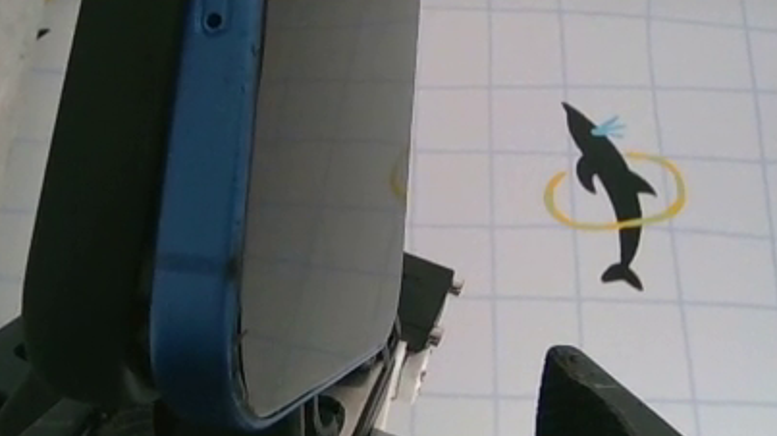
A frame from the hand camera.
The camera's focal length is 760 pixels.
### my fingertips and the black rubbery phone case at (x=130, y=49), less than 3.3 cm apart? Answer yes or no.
No

